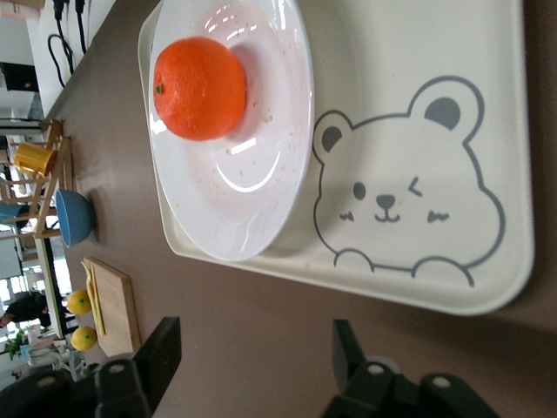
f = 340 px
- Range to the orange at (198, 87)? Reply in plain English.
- Around 209 mm.
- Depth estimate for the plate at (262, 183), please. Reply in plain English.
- The camera is 262 mm from the plate at (262, 183).
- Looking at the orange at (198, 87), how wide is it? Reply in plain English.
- 61 mm, roughly.
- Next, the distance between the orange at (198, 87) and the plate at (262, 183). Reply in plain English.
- I'd say 85 mm.
